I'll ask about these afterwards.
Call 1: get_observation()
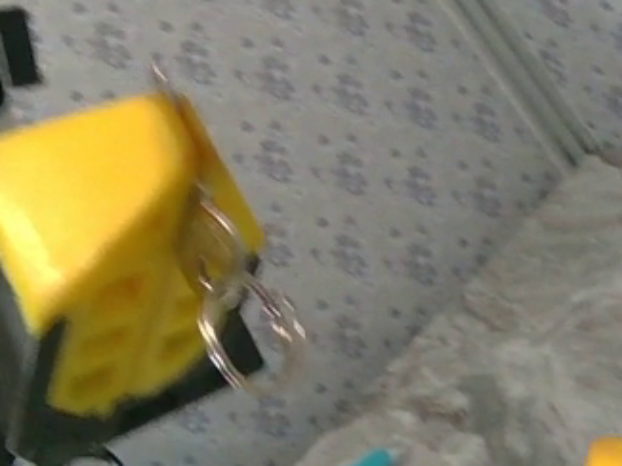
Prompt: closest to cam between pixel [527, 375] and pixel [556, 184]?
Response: pixel [527, 375]

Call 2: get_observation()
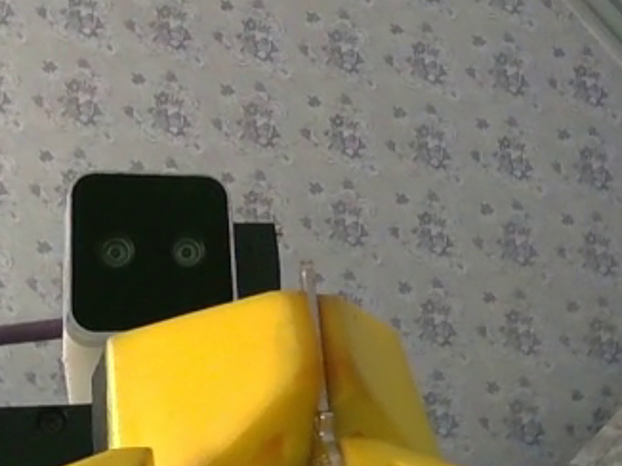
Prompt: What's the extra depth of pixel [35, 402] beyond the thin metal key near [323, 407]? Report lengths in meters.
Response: 0.564 metres

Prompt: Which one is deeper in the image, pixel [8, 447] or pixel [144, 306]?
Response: pixel [144, 306]

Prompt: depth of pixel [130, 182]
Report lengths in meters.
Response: 0.187 metres

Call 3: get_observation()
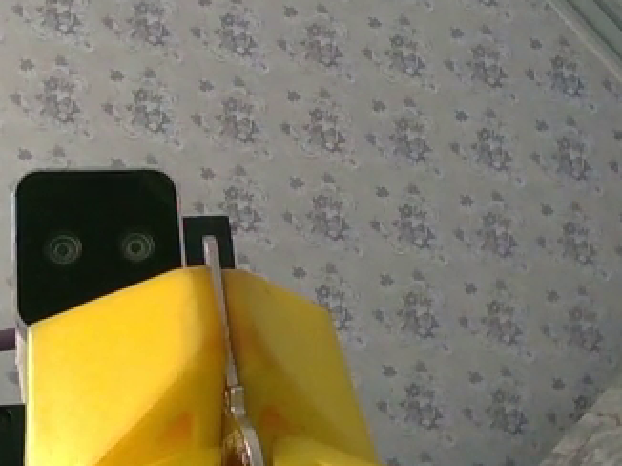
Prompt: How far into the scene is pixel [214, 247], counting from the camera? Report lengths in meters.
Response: 0.194 metres

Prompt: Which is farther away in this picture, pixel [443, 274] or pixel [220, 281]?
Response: pixel [443, 274]

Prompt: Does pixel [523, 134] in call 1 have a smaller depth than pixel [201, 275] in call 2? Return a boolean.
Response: false

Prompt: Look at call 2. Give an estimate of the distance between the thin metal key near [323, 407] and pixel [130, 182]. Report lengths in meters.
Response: 0.109 metres

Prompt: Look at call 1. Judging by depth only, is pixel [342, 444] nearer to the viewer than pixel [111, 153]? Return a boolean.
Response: false

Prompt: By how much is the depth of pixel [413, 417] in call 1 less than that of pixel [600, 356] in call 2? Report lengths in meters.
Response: 0.113 metres

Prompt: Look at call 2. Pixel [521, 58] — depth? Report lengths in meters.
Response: 0.788 metres

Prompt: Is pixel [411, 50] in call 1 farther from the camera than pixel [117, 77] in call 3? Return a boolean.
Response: true

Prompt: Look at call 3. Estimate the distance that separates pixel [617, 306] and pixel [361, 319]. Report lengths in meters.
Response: 0.270 metres

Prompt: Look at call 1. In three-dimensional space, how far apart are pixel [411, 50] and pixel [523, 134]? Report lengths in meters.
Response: 0.174 metres

